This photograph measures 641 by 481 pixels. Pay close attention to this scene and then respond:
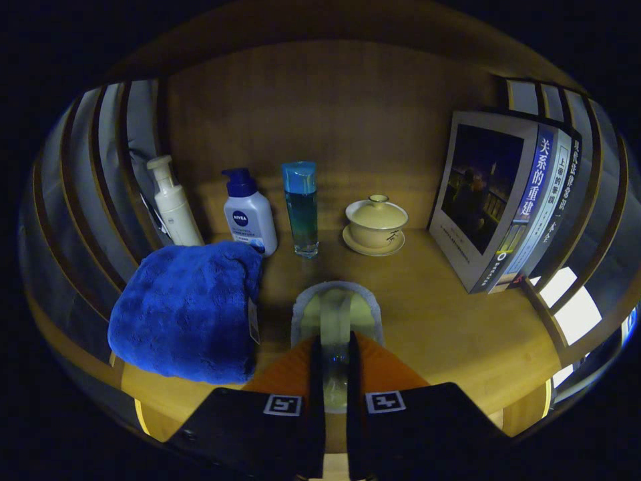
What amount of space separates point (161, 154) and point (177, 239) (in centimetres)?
18.0

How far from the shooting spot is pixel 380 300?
249 millimetres

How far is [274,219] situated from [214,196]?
0.417 feet

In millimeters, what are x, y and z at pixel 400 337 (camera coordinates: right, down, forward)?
(84, 118, 200)

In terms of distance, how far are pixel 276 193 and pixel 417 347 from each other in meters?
0.33

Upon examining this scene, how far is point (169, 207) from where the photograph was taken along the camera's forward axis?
0.27 metres

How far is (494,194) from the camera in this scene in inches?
7.11

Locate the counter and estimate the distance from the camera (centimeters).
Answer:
(455, 334), 19.0 centimeters

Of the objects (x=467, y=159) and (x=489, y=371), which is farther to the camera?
(x=467, y=159)

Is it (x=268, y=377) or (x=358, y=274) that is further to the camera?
(x=358, y=274)

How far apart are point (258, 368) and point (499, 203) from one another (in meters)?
0.32

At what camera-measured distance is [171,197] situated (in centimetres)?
26.2

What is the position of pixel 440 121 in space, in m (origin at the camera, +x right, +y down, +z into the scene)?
(0.183, -0.219, 0.255)

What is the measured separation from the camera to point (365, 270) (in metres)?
0.30

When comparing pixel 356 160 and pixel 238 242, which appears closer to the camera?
pixel 238 242

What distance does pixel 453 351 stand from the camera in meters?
0.17

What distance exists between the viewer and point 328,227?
0.39m

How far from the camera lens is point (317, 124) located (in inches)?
11.12

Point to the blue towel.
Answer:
(188, 310)
